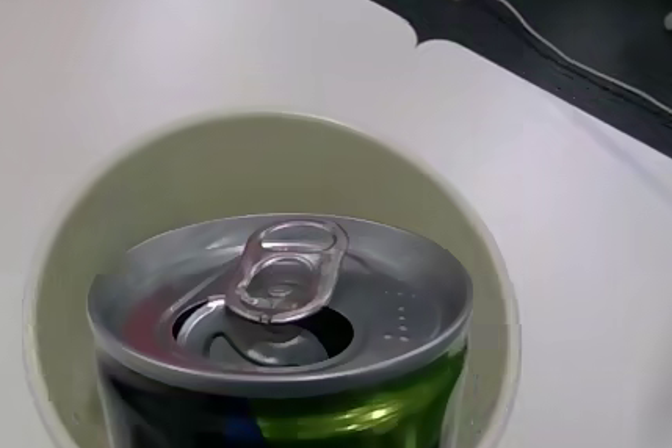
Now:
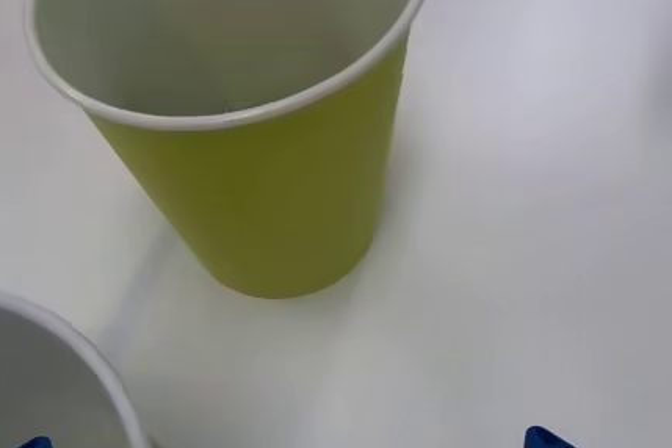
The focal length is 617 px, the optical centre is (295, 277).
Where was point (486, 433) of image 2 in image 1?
out of view
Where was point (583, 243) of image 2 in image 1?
out of view
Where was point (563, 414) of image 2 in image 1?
out of view
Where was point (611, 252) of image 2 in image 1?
out of view
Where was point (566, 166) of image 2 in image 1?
out of view
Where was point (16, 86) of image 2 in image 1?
out of view
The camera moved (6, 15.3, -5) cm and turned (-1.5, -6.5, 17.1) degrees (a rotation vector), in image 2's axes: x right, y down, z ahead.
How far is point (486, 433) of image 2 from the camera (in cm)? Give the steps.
Match in image 1: out of view, so can't triangulate
Depth by eye ≈ 41.0 cm
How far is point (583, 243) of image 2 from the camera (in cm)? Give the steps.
Match in image 1: out of view, so can't triangulate
Depth by eye ≈ 46.2 cm
